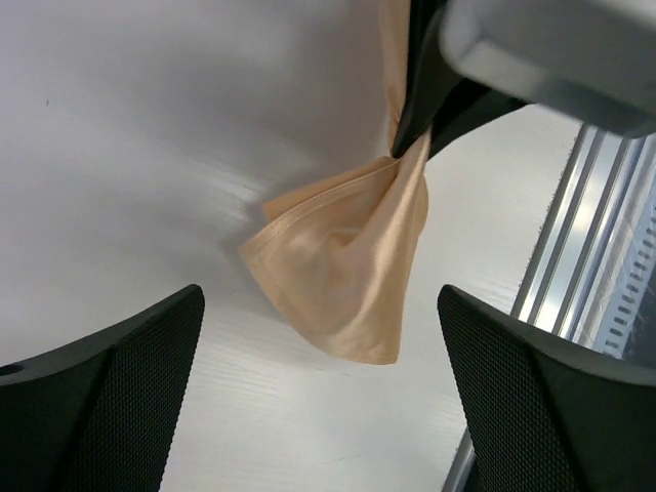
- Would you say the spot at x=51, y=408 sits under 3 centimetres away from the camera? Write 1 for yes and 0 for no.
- 0
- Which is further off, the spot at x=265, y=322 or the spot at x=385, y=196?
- The spot at x=265, y=322
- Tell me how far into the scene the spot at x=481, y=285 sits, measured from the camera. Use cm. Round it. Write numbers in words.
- Thirty-two centimetres
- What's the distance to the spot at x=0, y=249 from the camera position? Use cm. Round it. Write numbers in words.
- Twenty-three centimetres
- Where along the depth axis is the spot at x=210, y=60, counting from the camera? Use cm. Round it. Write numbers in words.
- Twenty-five centimetres
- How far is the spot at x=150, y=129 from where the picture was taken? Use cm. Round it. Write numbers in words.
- Twenty-four centimetres
